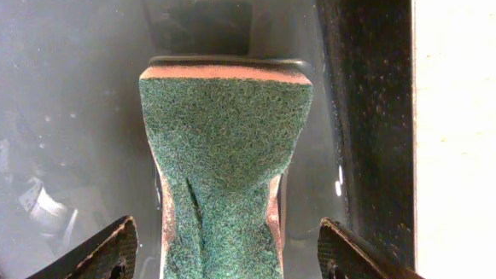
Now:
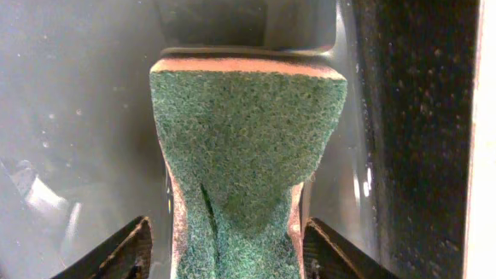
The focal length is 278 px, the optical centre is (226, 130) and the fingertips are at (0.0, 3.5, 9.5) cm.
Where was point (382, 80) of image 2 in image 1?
[347, 84]
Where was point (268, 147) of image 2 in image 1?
[244, 144]
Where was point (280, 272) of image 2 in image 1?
[260, 257]
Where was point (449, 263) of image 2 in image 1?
[404, 243]
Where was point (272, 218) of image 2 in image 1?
[251, 208]
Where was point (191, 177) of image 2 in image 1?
[177, 173]
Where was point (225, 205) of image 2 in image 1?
[208, 196]
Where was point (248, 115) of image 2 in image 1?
[226, 116]
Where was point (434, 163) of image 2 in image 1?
[388, 156]
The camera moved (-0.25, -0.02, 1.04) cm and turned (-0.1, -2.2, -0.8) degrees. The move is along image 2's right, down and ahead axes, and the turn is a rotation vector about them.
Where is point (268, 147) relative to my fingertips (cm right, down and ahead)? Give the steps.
Match in image 1: (244, 144)
Lens distortion: small, but there's too little parallax to triangulate reliably
Depth ≈ 7.8 cm
Right of the camera = (x - centre x) * depth / focal length = (268 - 226) * 7.8 / 278 = 1.2 cm
Down from the camera = (y - centre y) * depth / focal length = (147 - 130) * 7.8 / 278 = 0.5 cm
From the fingertips = (right, down, depth) - fingertips = (1.2, 0.5, 7.8) - (0.0, 3.5, 9.5) = (1.2, -3.0, -1.7) cm
Between the fingers? no
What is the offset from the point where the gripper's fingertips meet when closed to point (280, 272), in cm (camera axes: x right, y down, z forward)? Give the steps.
Match in image 1: (260, 257)
Lens distortion: small
Corrected for the turn = (260, 257) rotated by (0.1, 2.2, 0.8) degrees = (269, 258)
Disparity in y = 258 - 272 = -14 px
Pixels from centre = 258 - 130 = 128 px
Depth = (focal length * move down - pixels from centre * move ahead) / disparity = (278 * (-0.02) - 128 * 1.04) / (-14) = (-5.56 - 133.12) / (-14) = -138.68 / (-14) = 9.9 cm
Right of the camera = (x - centre x) * depth / focal length = (280 - 226) * 9.9 / 278 = 1.9 cm
Down from the camera = (y - centre y) * depth / focal length = (272 - 130) * 9.9 / 278 = 5.1 cm
From the fingertips = (right, down, depth) - fingertips = (1.9, 5.1, 9.9) - (0.0, 3.5, 9.5) = (1.9, 1.6, 0.4) cm
Between the fingers? maybe
